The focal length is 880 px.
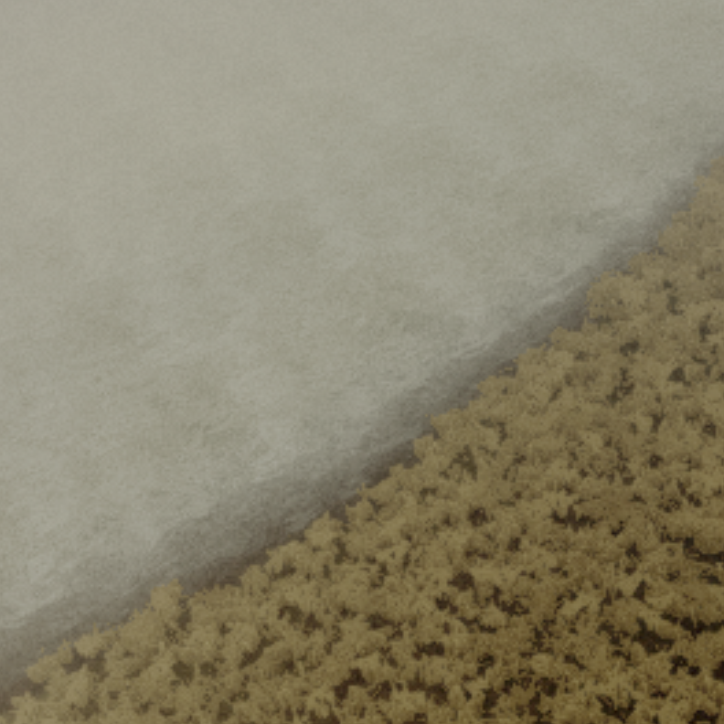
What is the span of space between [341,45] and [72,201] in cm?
1229

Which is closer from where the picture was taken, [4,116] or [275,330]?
[275,330]

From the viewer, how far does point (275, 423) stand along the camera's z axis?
1786cm

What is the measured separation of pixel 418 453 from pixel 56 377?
31.4 feet

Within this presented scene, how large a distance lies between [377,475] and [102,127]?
21.6 meters

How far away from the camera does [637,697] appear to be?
1117 centimetres

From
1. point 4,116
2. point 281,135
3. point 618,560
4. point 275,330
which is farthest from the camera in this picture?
point 4,116

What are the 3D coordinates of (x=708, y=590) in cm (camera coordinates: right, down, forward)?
(499, 336, 1242)

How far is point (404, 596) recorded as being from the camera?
13.1m

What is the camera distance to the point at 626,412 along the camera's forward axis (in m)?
15.8

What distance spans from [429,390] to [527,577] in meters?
5.40

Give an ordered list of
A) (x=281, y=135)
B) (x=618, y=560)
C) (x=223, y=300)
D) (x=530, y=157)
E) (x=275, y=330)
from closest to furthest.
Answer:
(x=618, y=560) → (x=275, y=330) → (x=223, y=300) → (x=530, y=157) → (x=281, y=135)

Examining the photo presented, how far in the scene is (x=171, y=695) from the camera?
1246 cm

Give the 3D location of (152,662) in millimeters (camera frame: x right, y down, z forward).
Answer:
(-3320, 4786, 13210)

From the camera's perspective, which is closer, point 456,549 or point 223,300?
point 456,549

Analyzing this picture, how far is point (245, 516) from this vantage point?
15710 mm

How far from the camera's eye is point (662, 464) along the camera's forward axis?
1431 centimetres

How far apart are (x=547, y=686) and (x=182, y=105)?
26.4m

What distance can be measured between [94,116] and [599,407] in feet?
79.8

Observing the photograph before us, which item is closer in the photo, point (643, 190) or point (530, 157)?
point (643, 190)

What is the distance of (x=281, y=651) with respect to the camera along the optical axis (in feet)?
42.1

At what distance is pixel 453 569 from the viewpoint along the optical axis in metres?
13.7
